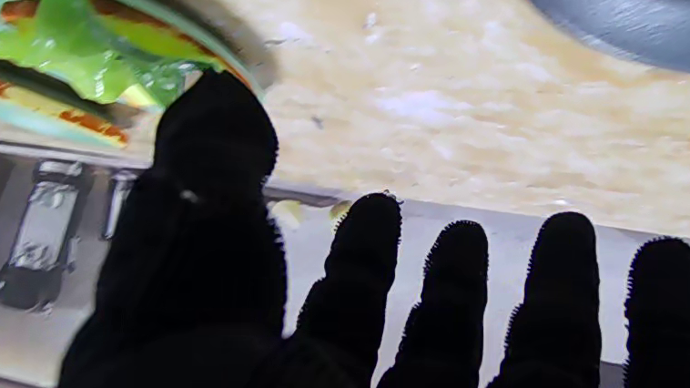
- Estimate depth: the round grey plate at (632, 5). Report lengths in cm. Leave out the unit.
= 16.1
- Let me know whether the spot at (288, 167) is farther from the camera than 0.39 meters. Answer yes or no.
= Yes.
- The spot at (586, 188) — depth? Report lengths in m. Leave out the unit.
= 0.411
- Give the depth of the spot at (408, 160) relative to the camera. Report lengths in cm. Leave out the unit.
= 45.1
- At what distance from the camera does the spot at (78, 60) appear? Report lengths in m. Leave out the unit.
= 0.285
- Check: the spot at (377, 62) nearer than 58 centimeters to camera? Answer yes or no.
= Yes.
